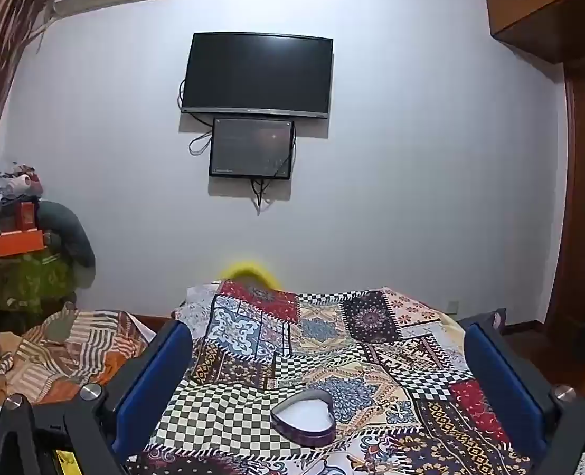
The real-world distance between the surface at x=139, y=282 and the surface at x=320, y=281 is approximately 101 cm.
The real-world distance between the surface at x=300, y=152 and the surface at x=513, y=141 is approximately 137 cm.
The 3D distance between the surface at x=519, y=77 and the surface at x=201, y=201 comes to 217 cm.
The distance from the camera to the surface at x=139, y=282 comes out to 165 cm.
